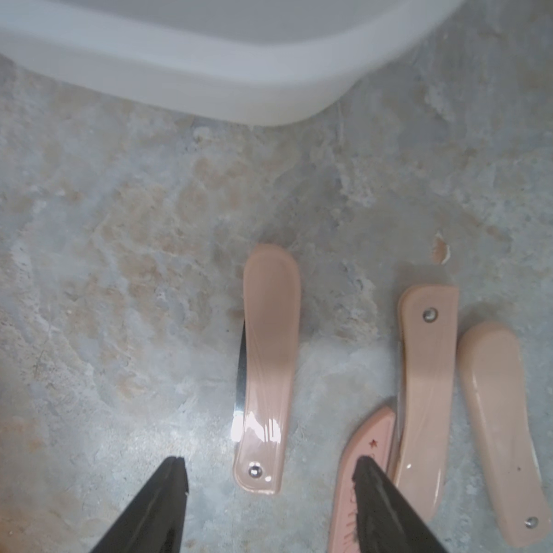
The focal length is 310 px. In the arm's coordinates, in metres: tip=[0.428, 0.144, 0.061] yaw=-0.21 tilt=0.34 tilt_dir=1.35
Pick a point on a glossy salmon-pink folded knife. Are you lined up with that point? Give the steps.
Glossy salmon-pink folded knife: pixel (268, 364)
Where the gripper would land: (270, 407)
Offset right in the picture ≈ -0.001 m
Offset up in the picture ≈ 0.017 m
Picture right, in the arm's axes = (cos(yaw), sin(yaw)) = (cos(-0.21), sin(-0.21)) = (0.978, -0.208)
Picture up, in the arm's axes = (-sin(yaw), cos(yaw)) = (0.208, 0.978)
Move = offset right × picture right + offset up × picture up = -0.001 × (0.978, -0.208) + 0.017 × (0.208, 0.978) = (0.003, 0.017) m
New position = tip + move = (0.428, 0.144) + (0.003, 0.017) = (0.431, 0.161) m
Length of the move = √(0.003² + 0.017²) = 0.017 m
Lined up (within 0.02 m)? 0.017 < 0.02, so yes
